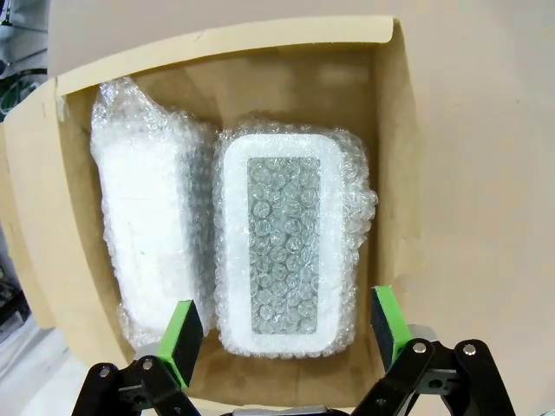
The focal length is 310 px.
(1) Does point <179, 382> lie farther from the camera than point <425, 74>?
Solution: nope
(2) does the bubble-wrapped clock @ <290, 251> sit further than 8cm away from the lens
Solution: yep
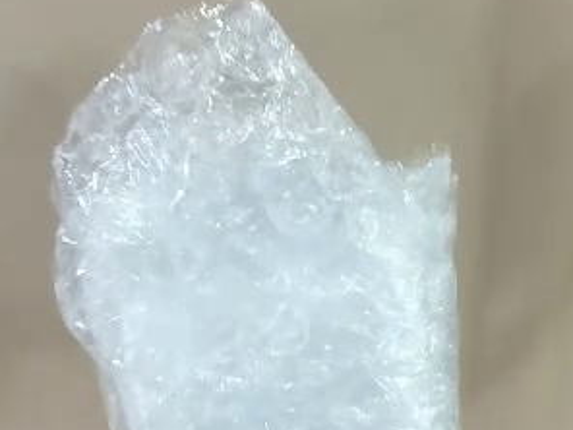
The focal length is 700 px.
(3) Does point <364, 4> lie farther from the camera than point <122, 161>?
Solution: yep
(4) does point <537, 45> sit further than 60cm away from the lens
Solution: nope
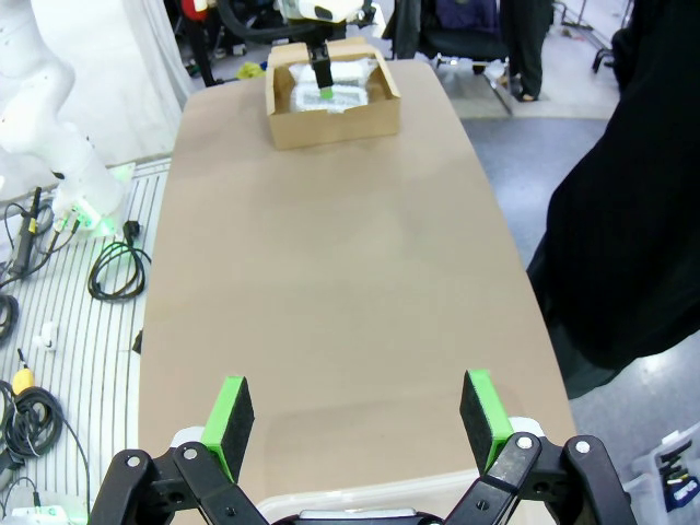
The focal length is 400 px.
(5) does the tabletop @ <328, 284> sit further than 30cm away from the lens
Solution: yep
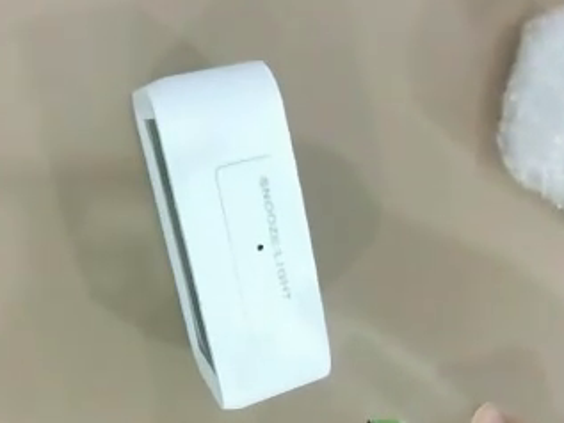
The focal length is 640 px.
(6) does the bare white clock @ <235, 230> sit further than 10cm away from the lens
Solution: yep
